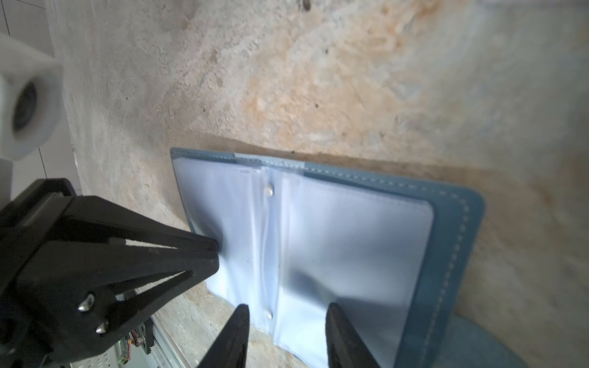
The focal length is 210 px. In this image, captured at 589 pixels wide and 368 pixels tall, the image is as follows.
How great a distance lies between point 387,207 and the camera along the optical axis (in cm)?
7.2

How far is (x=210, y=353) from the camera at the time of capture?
0.208 feet

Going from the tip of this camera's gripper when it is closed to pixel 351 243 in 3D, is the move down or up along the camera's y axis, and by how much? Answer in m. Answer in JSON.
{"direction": "up", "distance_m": 0.034}

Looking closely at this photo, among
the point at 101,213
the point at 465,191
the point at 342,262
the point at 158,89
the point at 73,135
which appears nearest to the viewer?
the point at 465,191

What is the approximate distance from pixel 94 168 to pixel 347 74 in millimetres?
430

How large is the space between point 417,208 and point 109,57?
297 millimetres

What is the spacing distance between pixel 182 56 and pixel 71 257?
0.122 metres

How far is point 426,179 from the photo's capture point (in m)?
0.066

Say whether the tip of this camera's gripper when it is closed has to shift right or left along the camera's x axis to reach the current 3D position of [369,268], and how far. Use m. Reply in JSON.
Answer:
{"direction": "right", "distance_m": 0.034}

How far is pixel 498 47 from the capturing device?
0.053 meters

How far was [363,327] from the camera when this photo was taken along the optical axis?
87 millimetres

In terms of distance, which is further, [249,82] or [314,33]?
[249,82]

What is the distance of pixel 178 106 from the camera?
5.91 inches

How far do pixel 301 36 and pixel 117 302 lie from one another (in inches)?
6.48

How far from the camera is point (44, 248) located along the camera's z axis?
0.087m

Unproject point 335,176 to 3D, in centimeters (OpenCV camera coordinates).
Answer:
(2.1, -0.8, 8.3)

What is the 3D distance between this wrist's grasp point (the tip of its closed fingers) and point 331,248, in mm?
37

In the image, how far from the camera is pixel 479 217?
0.198 ft

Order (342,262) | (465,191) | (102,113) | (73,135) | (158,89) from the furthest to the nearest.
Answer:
(73,135) > (102,113) > (158,89) > (342,262) > (465,191)

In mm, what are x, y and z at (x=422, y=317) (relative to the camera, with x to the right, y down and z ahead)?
(49, 39, 72)

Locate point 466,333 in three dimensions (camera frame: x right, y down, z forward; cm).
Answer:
(6.1, 4.2, 6.8)

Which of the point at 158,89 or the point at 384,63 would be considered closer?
the point at 384,63

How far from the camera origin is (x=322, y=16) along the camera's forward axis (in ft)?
0.253

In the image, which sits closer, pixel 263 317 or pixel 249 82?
pixel 249 82

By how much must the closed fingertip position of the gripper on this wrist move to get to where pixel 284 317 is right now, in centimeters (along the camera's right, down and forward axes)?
(0.2, 1.1, 2.1)

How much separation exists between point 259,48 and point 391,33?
0.058 m

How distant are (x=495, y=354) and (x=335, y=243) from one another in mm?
58
